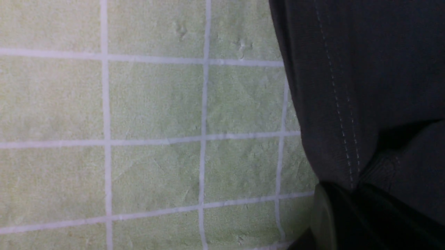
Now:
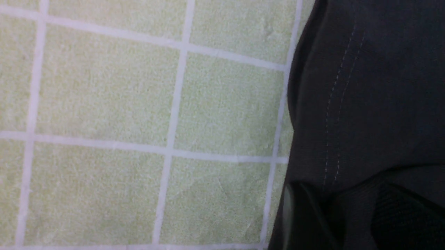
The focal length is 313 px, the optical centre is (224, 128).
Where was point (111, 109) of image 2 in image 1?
[51, 115]
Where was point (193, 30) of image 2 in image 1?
[111, 40]
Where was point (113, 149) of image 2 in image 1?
[59, 147]
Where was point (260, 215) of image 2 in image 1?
[197, 182]
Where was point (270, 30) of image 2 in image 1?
[184, 31]
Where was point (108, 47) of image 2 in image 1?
[39, 66]
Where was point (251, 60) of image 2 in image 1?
[167, 59]
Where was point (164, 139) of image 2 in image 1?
[101, 134]
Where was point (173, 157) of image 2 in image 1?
[111, 146]
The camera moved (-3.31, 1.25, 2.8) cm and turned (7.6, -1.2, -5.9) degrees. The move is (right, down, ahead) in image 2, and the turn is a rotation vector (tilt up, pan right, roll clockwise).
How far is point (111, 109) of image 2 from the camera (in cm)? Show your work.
In image 1: (51, 115)
Lens distortion: small
With the camera's turn undone = (51, 115) rotated by (-7.6, 1.2, 5.9) degrees = (60, 139)
Disparity in x = 60 - 111 = -51 px
Pixels from centre = 60 - 224 = -164 px
Depth = (focal length * move right - pixels from centre * move ahead) / disparity = (313 * (-3.31) - (-164) * 2.8) / (-51) = (-1036.03 - (-459.2)) / (-51) = -576.83 / (-51) = 11.3 cm
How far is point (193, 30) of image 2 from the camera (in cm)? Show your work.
In image 1: (111, 40)
Lens distortion: small
With the camera's turn undone = (111, 40) rotated by (-7.6, 1.2, 5.9) degrees = (129, 74)
Disparity in x = 129 - 193 = -64 px
Pixels from centre = 129 - 224 = -95 px
Depth = (focal length * move right - pixels from centre * move ahead) / disparity = (313 * (-3.31) - (-95) * 2.8) / (-64) = (-1036.03 - (-266)) / (-64) = -770.03 / (-64) = 12.0 cm
